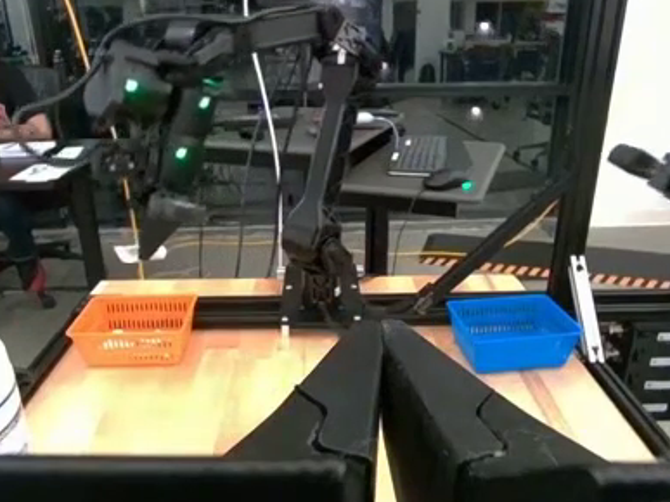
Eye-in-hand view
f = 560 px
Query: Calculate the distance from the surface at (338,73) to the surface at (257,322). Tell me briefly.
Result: Close to 37.5 cm.
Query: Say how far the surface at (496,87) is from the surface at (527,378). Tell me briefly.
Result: 302.9 cm
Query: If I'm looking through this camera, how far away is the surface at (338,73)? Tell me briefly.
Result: About 73.1 cm from the camera.
